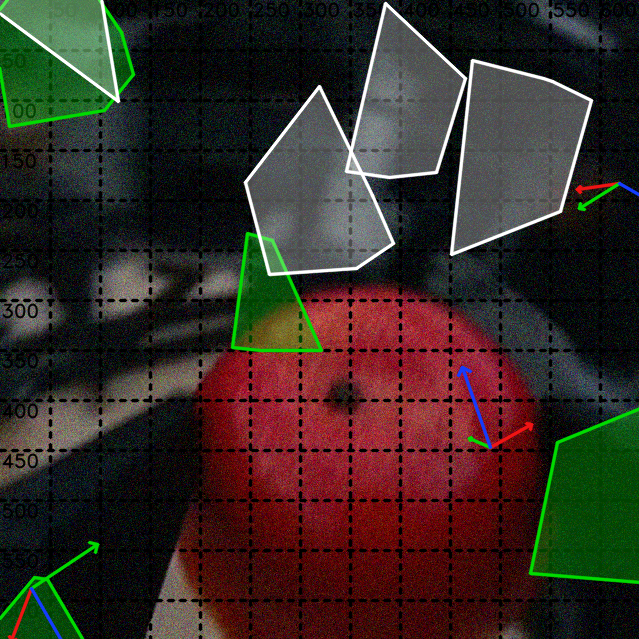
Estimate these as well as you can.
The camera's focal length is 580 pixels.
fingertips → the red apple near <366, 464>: 2.1 centimetres.
